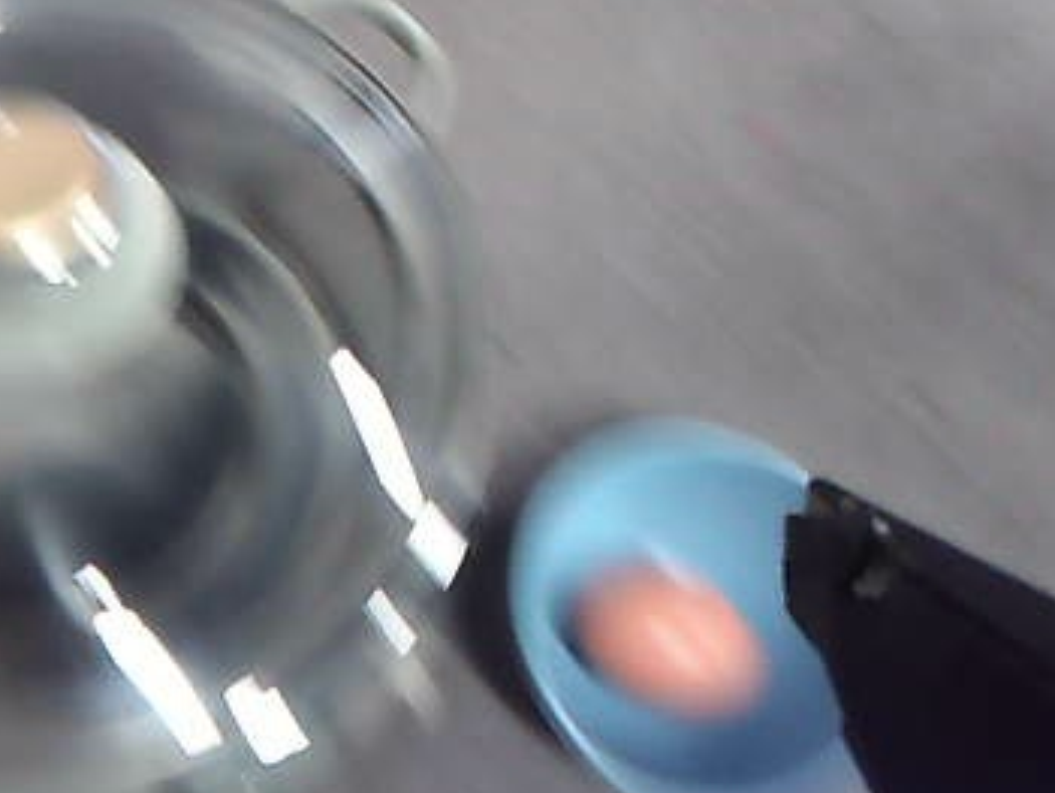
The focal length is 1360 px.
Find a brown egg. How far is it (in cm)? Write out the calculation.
Pixel: (664, 637)
Edges: (577, 609), (768, 676)
Span in the image = √((768 - 577)² + (676 - 609)²) = 202 px
Real span ≈ 6.2 cm
Distance = focal length · real span / span in the image = 1360 · 6.2 / 202 = 41.7 cm
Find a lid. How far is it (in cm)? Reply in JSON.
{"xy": [49, 251], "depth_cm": 30.5}
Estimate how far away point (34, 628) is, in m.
0.421
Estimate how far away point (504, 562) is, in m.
0.471
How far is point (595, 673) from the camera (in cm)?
42.9
